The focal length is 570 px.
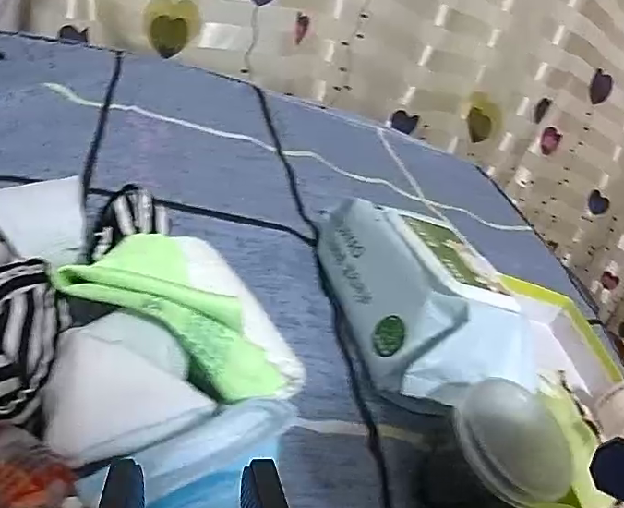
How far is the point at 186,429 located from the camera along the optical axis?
0.172 meters

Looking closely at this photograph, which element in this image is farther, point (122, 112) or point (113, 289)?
point (122, 112)

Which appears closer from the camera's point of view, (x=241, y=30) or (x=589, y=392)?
(x=589, y=392)

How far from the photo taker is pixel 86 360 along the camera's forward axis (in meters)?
0.172

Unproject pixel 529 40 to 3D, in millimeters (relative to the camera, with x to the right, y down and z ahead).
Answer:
(289, -277, 664)

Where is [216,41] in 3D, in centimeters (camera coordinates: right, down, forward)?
(-9.0, -22.4, 56.2)

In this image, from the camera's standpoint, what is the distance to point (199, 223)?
331 millimetres

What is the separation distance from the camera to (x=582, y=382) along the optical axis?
39.3 centimetres

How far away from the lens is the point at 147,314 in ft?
0.639

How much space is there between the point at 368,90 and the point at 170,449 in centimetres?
60.2

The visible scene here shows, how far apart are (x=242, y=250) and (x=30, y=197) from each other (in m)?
0.134

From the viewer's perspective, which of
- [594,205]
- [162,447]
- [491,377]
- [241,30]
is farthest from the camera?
[594,205]

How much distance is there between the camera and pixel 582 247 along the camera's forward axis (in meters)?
0.953

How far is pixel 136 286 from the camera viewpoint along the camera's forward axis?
0.199 metres

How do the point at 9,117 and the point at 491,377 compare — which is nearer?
the point at 491,377

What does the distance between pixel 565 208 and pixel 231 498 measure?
0.888 metres

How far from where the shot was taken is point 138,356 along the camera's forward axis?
181mm

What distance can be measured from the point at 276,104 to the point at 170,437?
44.2cm

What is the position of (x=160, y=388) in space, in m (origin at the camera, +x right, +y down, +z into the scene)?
(-0.049, 0.044, 0.176)

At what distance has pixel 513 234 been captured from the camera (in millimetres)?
551

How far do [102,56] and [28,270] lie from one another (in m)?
0.374

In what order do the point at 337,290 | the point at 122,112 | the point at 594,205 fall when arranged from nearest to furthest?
the point at 337,290
the point at 122,112
the point at 594,205

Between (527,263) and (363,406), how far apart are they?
307 mm
